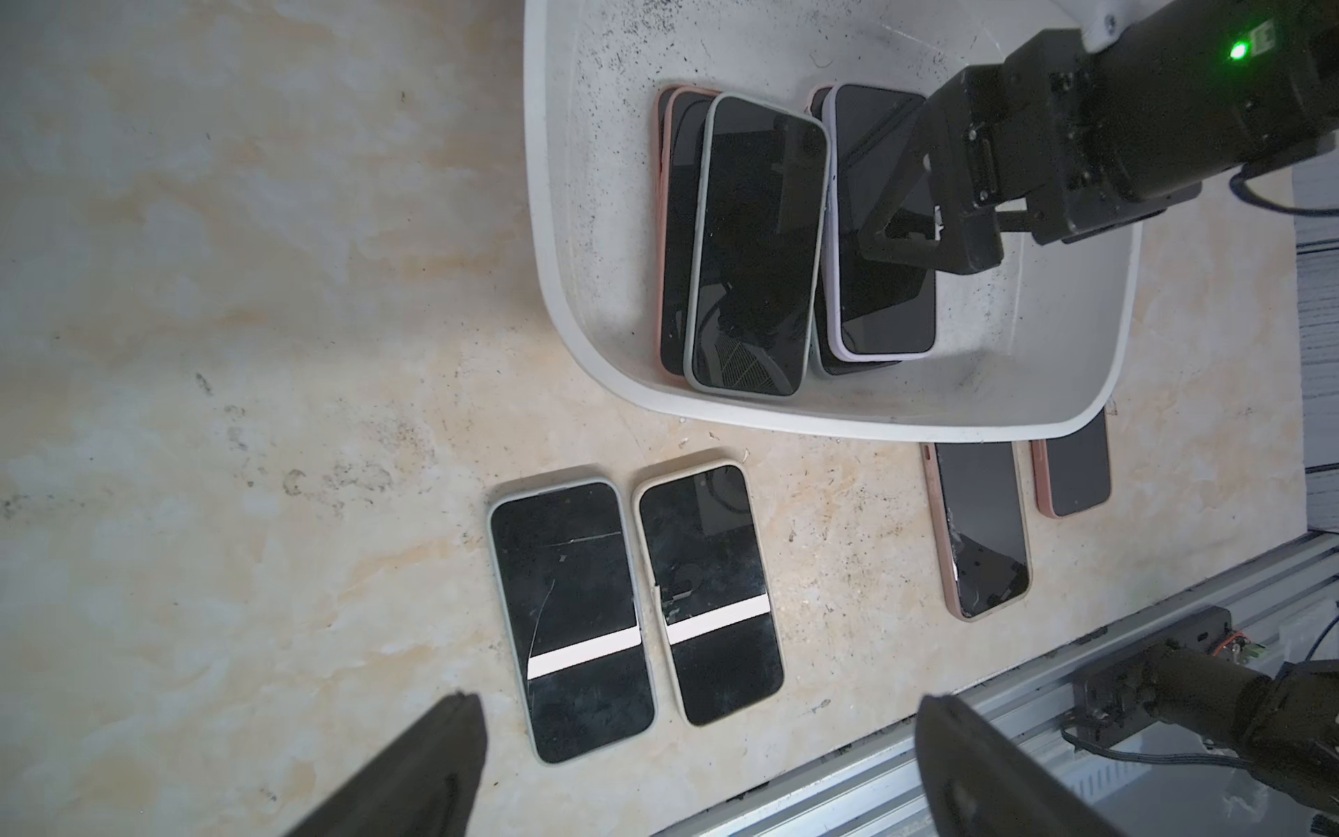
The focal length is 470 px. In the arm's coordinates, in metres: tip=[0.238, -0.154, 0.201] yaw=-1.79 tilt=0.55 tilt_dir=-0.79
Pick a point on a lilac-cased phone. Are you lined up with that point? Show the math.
Lilac-cased phone: at (887, 311)
Where the gripper would land: (584, 529)
Offset right in the image ≈ 0.176 m
Offset up in the image ≈ 0.118 m
Image right, in the arm's axes = (cos(yaw), sin(yaw)) = (cos(-1.79), sin(-1.79)) = (-0.217, -0.976)
Image up, in the arm's axes = (-sin(yaw), cos(yaw)) = (0.976, -0.217)
Move = offset right × image right + offset up × image up = 0.176 × (-0.217, -0.976) + 0.118 × (0.976, -0.217) = (0.077, -0.197) m
Goal = tip + move = (0.238, -0.154) + (0.077, -0.197) = (0.315, -0.351) m
Distance to move = √(0.077² + (-0.197)²) = 0.212 m
Lined up (within 0.02 m)? 0.212 ≥ 0.02, so no
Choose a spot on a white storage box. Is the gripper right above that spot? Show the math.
White storage box: at (539, 216)
Where the gripper would land: (584, 529)
Offset right in the image ≈ -0.024 m
Offset up in the image ≈ 0.132 m
Image right, in the arm's axes = (cos(yaw), sin(yaw)) = (cos(-1.79), sin(-1.79)) = (-0.217, -0.976)
Image up, in the arm's axes = (-sin(yaw), cos(yaw)) = (0.976, -0.217)
Move = offset right × image right + offset up × image up = -0.024 × (-0.217, -0.976) + 0.132 × (0.976, -0.217) = (0.134, -0.005) m
Goal = tip + move = (0.238, -0.154) + (0.134, -0.005) = (0.372, -0.159) m
Distance to move = √(0.134² + (-0.005)²) = 0.134 m
Lined up (within 0.02 m)? 0.134 ≥ 0.02, so no
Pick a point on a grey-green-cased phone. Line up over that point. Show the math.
Grey-green-cased phone: at (753, 247)
Where the gripper would land: (584, 529)
Offset right in the image ≈ 0.086 m
Offset up in the image ≈ 0.143 m
Image right, in the arm's axes = (cos(yaw), sin(yaw)) = (cos(-1.79), sin(-1.79)) = (-0.217, -0.976)
Image up, in the arm's axes = (-sin(yaw), cos(yaw)) = (0.976, -0.217)
Move = offset right × image right + offset up × image up = 0.086 × (-0.217, -0.976) + 0.143 × (0.976, -0.217) = (0.121, -0.115) m
Goal = tip + move = (0.238, -0.154) + (0.121, -0.115) = (0.359, -0.269) m
Distance to move = √(0.121² + (-0.115)²) = 0.167 m
Lined up before the move (within 0.02 m)? 0.167 ≥ 0.02, so no
